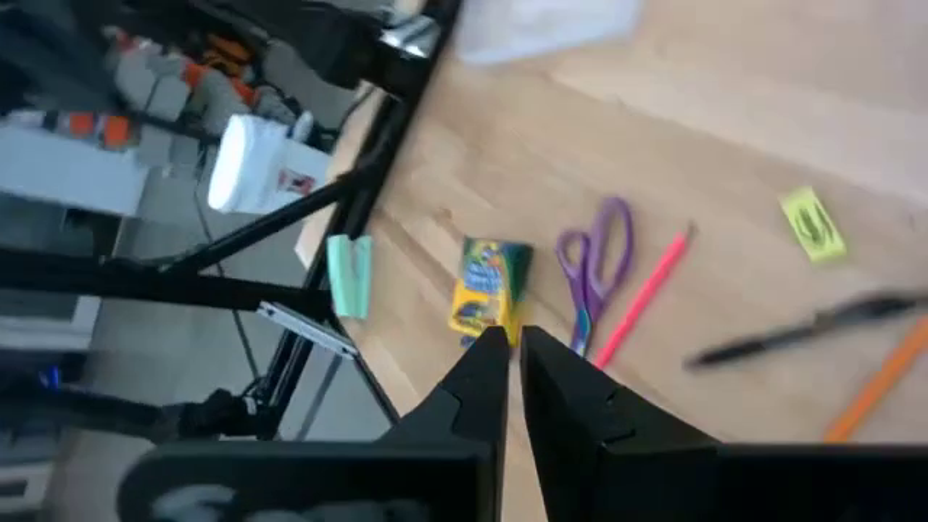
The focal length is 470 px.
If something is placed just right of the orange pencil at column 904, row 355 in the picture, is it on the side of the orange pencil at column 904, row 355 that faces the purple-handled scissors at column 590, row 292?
No.
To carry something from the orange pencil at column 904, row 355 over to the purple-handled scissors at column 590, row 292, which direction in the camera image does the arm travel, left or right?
Left.
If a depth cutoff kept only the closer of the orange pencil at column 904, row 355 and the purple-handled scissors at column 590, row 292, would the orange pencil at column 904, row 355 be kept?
Yes.
